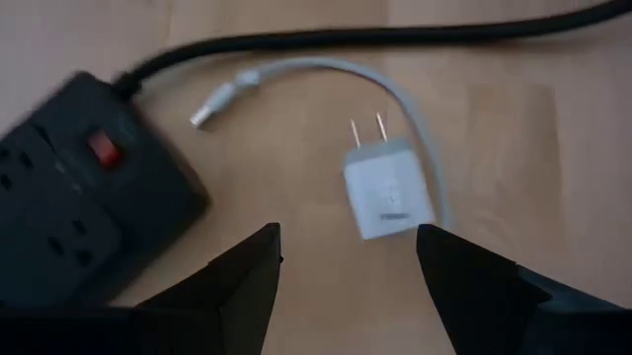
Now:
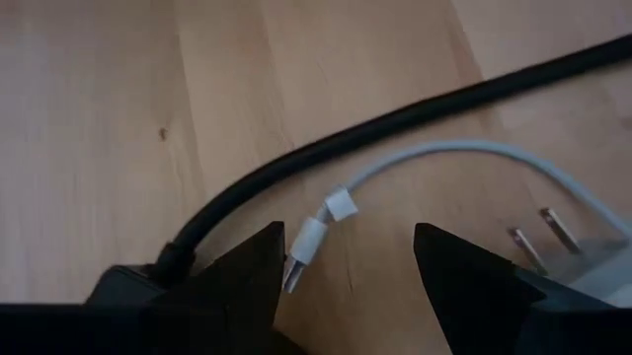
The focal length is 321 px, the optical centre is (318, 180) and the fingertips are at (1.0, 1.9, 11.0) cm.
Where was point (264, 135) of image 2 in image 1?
[220, 20]
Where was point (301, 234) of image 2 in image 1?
[217, 90]
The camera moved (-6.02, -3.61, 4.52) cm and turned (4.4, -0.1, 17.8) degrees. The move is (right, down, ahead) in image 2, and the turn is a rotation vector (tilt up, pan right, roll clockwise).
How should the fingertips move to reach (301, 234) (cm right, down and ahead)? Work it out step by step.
In image 1: (217, 90)
Lens distortion: small
Without the rotation = (217, 90) rotated by (-4.4, 0.1, -17.8) degrees = (200, 150)
Shift in x = 200 - 301 = -101 px
Pixels from centre = 200 - 318 = -118 px
Depth = (focal length · move right - pixels from centre · move ahead) / shift = (321 · (-6.02) - (-118) · 4.52) / (-101) = (-1932.42 - (-533.36)) / (-101) = -1399.06 / (-101) = 13.9 cm
Right of the camera = (x - centre x) · depth / focal length = (301 - 318) · 13.9 / 321 = -0.7 cm
Down from the camera = (y - centre y) · depth / focal length = (234 - 180) · 13.9 / 321 = 2.3 cm
Offset = (right, down, depth) - fingertips = (-0.7, 2.3, 13.9) - (1.0, 1.9, 11.0) = (-1.7, 0.4, 2.9) cm
Between the fingers? no
